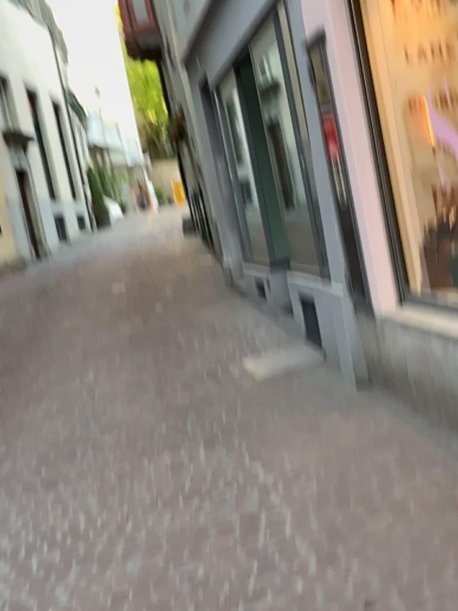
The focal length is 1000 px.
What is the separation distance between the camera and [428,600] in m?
3.10

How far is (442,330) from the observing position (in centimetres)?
448

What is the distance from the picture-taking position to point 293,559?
3.71m

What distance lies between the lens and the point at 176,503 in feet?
15.5

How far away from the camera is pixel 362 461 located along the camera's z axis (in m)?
4.61

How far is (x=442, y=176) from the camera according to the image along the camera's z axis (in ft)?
15.0
